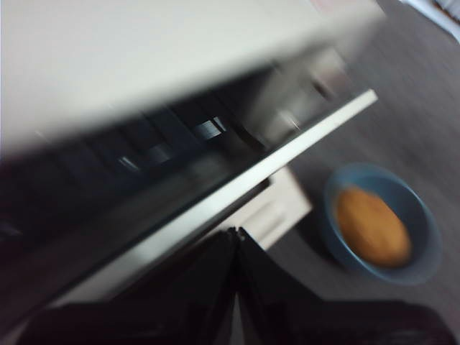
Say whether the blue bowl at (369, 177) is less than 10 cm from the pincer tips.
A) No
B) Yes
=> A
State the lateral offset of the potato with respect to the gripper tips.
A) 13.3 cm right
B) 13.3 cm left
=> A
Compute the depth of the potato in camera coordinates.
A) 124.1 cm
B) 245.9 cm
C) 62.7 cm
D) 31.6 cm
=> D
